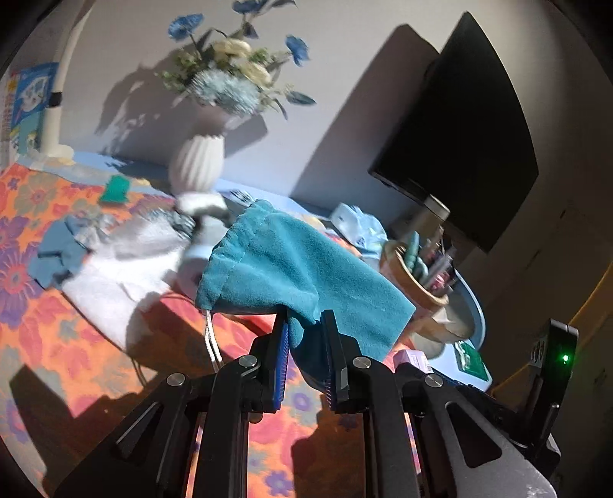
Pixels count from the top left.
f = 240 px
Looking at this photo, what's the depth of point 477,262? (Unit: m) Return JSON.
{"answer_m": 1.225}
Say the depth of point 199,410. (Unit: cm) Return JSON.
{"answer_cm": 6.2}
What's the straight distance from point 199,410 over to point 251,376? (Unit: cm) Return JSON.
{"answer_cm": 2.3}
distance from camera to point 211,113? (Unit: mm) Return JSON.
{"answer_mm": 277}
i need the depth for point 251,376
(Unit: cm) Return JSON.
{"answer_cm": 7.4}
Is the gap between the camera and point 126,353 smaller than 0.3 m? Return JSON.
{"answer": true}
